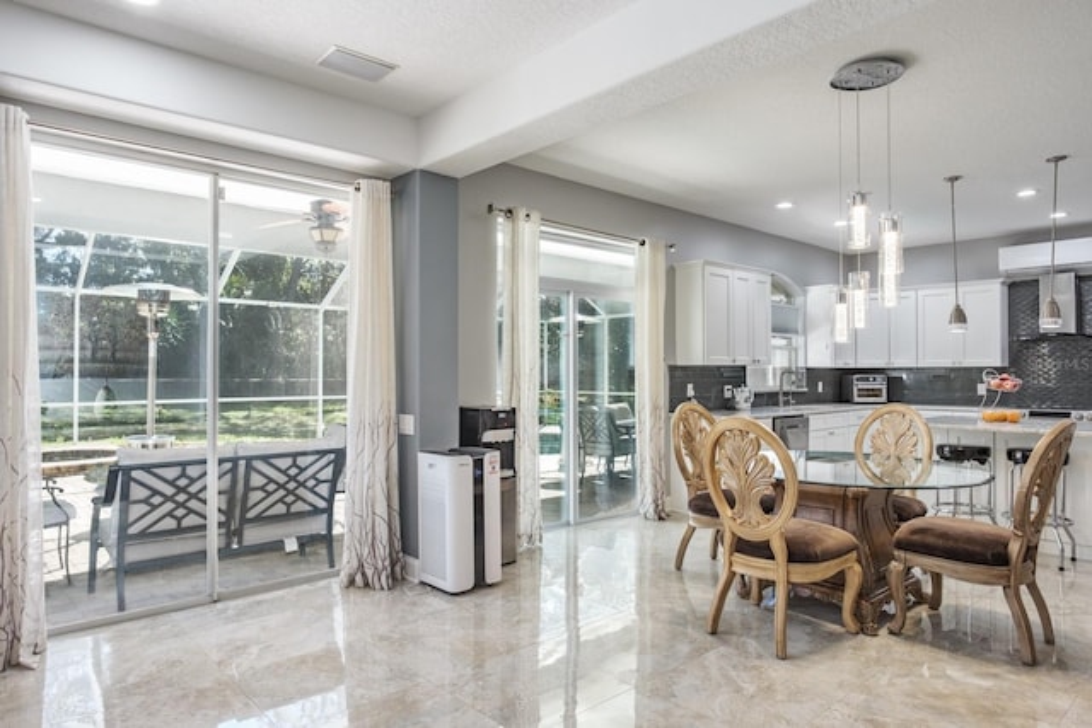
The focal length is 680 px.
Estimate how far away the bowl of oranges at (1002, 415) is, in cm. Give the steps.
Opposite edges: (981, 415), (1023, 416)
Actual span ≈ 32.2 cm
Apparent span = sqrt((1023 - 981)^2 + (416 - 415)^2) = 42 px
Distance from the camera = focal length * actual span / apparent span = 680 * 32.2 / 42 = 521.3 cm
